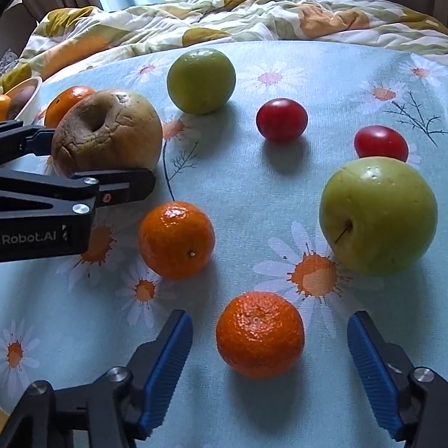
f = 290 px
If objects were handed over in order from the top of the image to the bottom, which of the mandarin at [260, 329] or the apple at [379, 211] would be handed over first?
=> the apple
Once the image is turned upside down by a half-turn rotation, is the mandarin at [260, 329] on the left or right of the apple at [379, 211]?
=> right
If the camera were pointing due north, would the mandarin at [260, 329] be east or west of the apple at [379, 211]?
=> west
